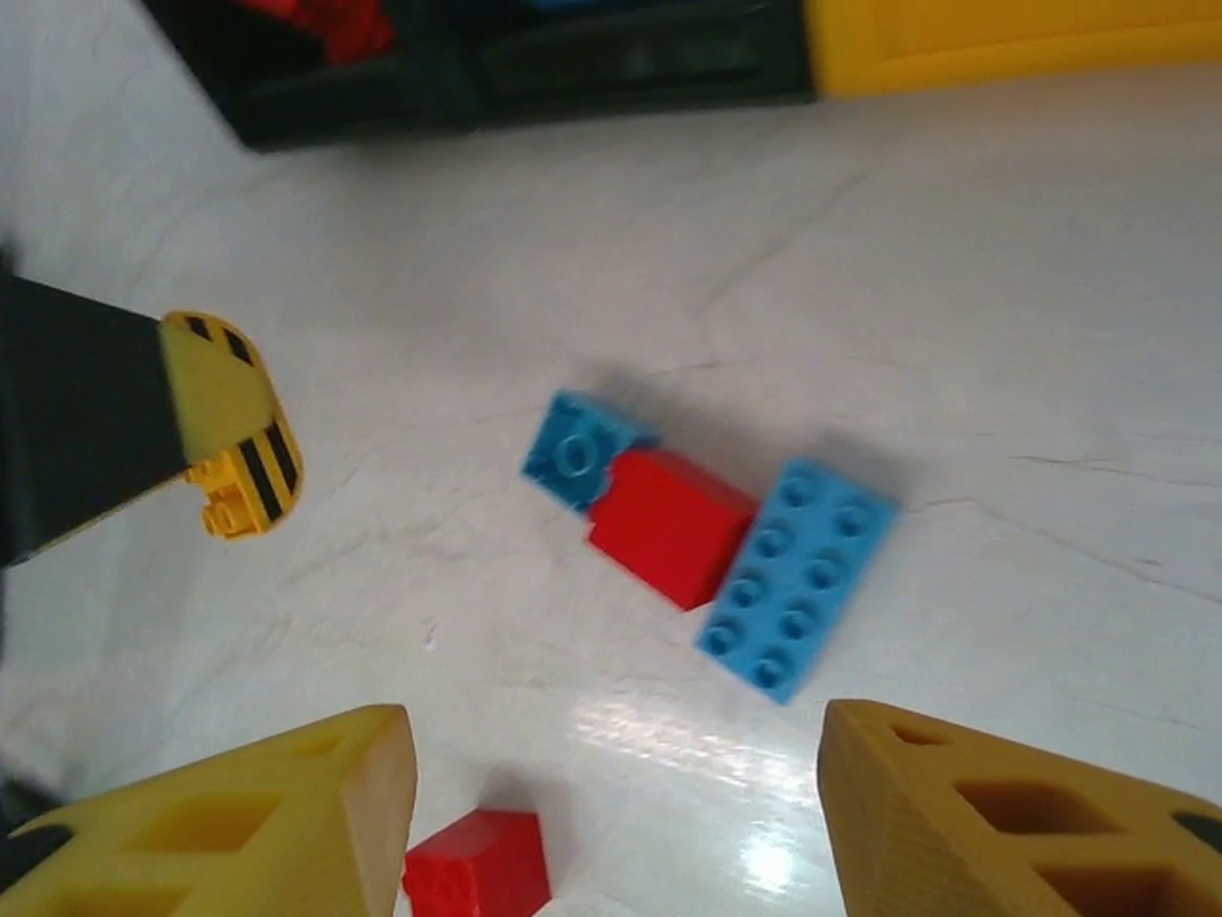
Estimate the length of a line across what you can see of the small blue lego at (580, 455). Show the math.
Physical span ~ 3.3 cm
Edges: (556, 495), (610, 410)
Span in the image = sqrt((610 - 556)**2 + (495 - 410)**2) = 101 px
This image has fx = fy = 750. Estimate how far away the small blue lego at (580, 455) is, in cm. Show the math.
Depth = focal length * physical span / span in the image = 750 * 3.3 / 101 = 24.5 cm
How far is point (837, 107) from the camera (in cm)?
21.7
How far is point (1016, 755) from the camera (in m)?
0.073
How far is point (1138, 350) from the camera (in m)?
0.181
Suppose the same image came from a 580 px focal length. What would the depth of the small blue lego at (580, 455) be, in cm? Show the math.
Depth = focal length * physical span / span in the image = 580 * 3.3 / 101 = 19.0 cm
